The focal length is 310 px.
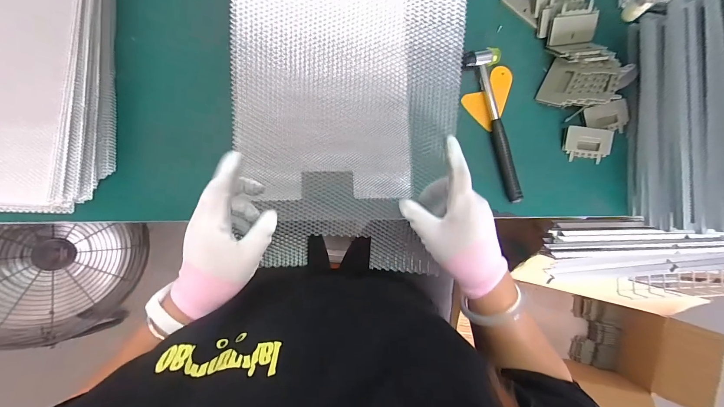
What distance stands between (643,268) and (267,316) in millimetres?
1007

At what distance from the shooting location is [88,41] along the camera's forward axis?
1.196 feet

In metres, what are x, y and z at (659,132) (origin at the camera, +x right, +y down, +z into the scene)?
(0.468, -0.111, 0.494)

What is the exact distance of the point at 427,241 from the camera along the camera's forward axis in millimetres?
356

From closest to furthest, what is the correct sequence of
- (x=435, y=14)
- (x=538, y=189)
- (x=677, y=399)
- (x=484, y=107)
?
1. (x=435, y=14)
2. (x=484, y=107)
3. (x=538, y=189)
4. (x=677, y=399)

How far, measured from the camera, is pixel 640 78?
0.531 metres

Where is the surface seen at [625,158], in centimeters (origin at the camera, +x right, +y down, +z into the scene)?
(45.1, -7.7, 53.8)

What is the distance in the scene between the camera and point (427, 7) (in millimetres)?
344

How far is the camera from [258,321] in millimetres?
300

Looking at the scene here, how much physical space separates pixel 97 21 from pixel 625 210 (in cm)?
83.2

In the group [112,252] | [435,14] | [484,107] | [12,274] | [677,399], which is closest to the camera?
[435,14]

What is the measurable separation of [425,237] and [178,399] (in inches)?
10.42

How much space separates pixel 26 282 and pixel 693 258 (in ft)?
5.248

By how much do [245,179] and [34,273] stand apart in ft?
2.622

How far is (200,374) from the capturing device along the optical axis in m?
0.251

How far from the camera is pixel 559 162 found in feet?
1.763

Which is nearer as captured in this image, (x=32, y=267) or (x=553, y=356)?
(x=553, y=356)

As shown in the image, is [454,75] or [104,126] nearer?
[454,75]

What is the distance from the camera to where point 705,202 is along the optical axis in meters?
0.441

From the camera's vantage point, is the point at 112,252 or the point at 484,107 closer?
the point at 484,107

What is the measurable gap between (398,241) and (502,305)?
133 mm

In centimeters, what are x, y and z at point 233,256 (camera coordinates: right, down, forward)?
(-13.2, 5.4, 32.2)

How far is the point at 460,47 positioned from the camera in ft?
1.152
